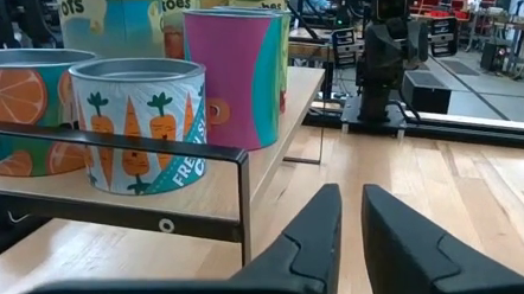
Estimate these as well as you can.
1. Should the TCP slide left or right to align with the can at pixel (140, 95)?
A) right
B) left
B
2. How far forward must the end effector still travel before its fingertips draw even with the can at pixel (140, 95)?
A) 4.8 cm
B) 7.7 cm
B
